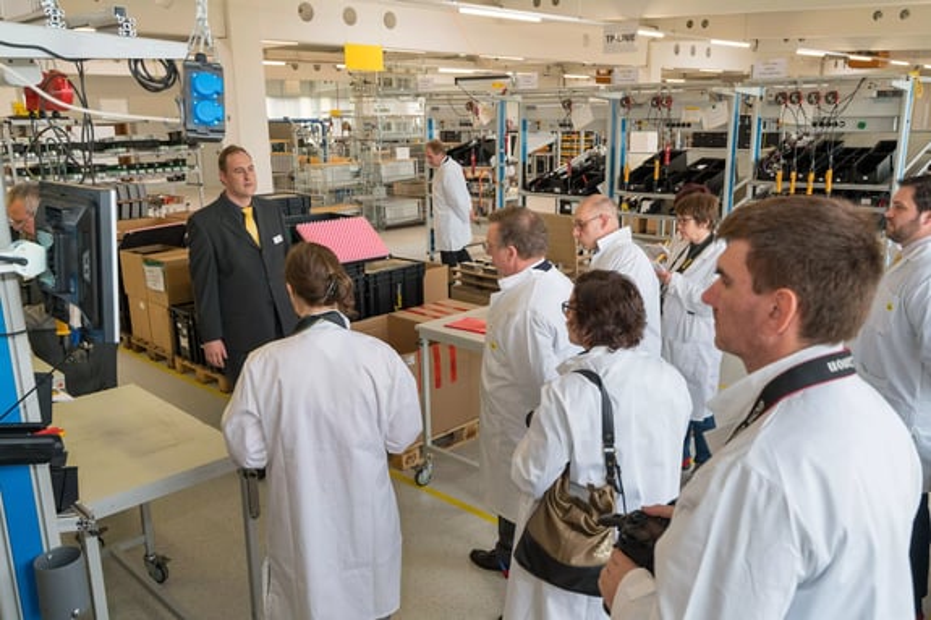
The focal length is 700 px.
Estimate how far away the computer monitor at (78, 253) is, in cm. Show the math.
Edge pixels: (81, 185), (85, 338)
Physical size ≈ 37.6 cm
Apparent size = √((85 − 81)² + (338 − 185)²) = 153 px
Distance = focal length × physical size ÷ apparent size = 700 × 37.6 ÷ 153 = 172.0 cm
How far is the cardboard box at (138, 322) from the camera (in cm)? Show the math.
Edge pixels: (137, 297), (142, 343)
Physical size ≈ 38.7 cm
Apparent size = √((142 − 137)² + (343 − 297)²) = 46 px
Distance = focal length × physical size ÷ apparent size = 700 × 38.7 ÷ 46 = 588.9 cm
